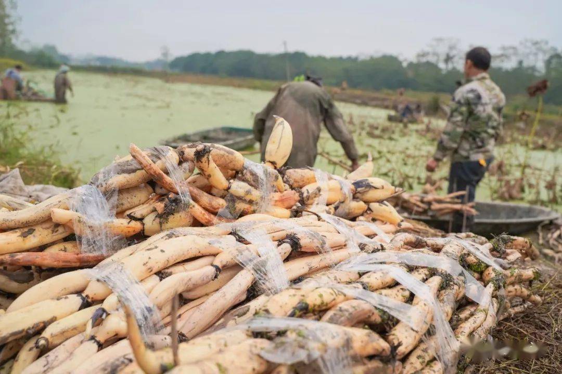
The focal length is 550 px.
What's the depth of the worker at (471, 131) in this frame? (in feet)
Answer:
~15.1 feet
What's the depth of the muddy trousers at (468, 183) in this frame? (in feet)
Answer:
~15.7 feet
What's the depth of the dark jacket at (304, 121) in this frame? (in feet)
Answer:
~14.4 feet
